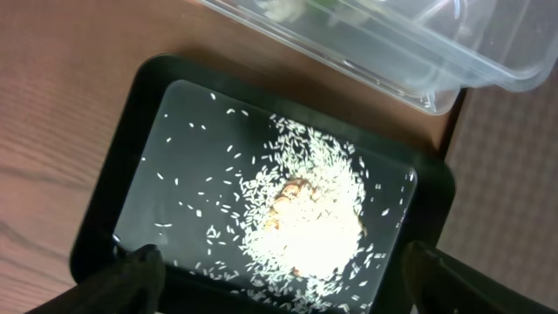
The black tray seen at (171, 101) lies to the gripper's left.
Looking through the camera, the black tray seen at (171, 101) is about 24 cm away.
